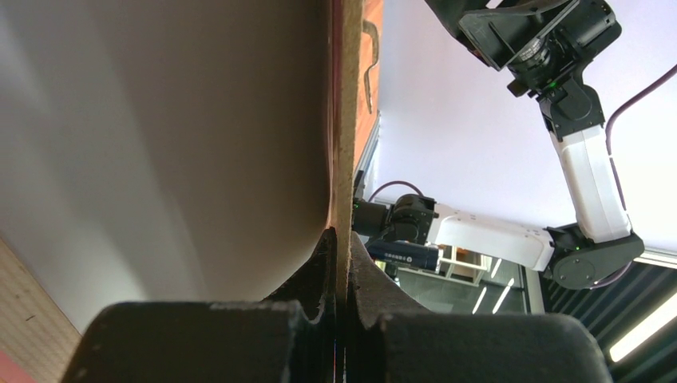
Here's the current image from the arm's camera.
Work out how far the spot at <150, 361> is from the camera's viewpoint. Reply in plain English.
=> I'd say 3.1 cm.
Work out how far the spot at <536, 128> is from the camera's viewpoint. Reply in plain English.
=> I'd say 76.9 cm.
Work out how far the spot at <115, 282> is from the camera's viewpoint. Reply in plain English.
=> I'd say 14.5 cm.
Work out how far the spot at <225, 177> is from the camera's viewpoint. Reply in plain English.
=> I'd say 21.3 cm.
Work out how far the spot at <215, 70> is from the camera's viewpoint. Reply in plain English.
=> I'd say 18.5 cm.
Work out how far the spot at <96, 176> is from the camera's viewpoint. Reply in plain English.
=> I'd say 12.8 cm.
